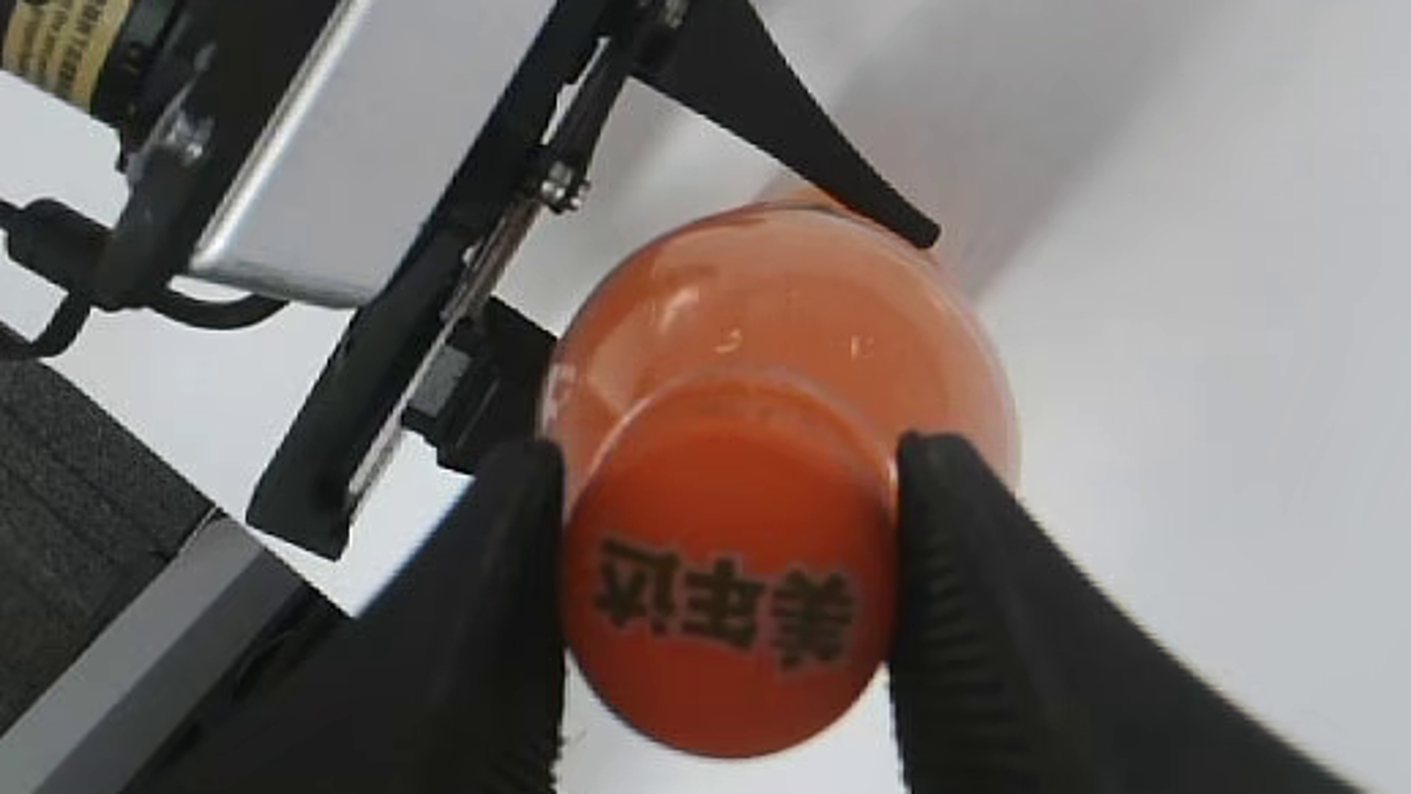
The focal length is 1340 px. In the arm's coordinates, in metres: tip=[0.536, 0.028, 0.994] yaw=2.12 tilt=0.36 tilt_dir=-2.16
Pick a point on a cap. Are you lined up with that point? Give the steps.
Cap: pixel (730, 598)
Spot straight below the gripper: (736, 541)
Offset right in the picture ~ 0.001 m
Offset up in the picture ~ 0.000 m
Picture right, in the arm's axes = (cos(yaw), sin(yaw)) = (cos(2.12), sin(2.12)) = (-0.522, 0.853)
Picture up, in the arm's axes = (-sin(yaw), cos(yaw)) = (-0.853, -0.522)
Move = offset right * picture right + offset up * picture up = 0.001 * (-0.522, 0.853) + 0.000 * (-0.853, -0.522) = (-0.001, 0.001) m
Target = tip + move = (0.536, 0.028) + (-0.001, 0.001) = (0.535, 0.029) m
Length of the move = sqrt((-0.001)**2 + 0.001**2) = 0.001 m
Lined up (within 0.02 m)? 0.001 < 0.02, so yes
